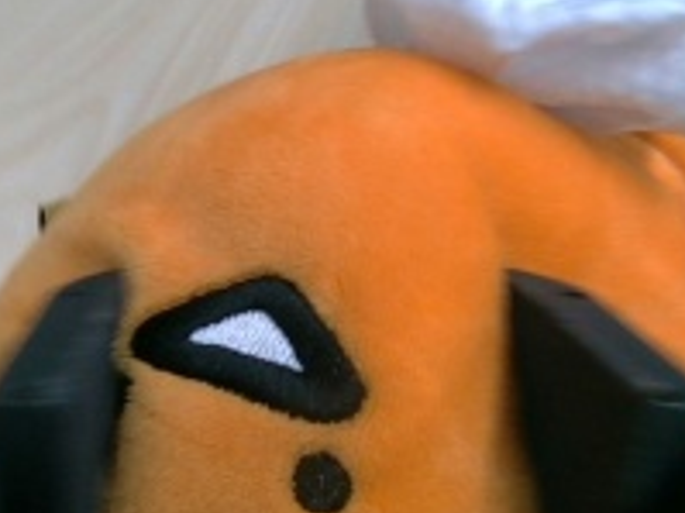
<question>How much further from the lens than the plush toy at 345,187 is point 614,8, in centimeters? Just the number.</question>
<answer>4</answer>
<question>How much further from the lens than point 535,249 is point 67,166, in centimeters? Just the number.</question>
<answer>14</answer>
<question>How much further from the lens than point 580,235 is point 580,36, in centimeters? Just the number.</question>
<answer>3</answer>
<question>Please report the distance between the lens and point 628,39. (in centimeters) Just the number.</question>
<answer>13</answer>
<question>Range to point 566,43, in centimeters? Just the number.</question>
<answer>13</answer>
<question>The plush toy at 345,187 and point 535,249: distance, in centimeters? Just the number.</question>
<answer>3</answer>
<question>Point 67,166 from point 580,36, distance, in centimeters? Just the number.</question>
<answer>17</answer>
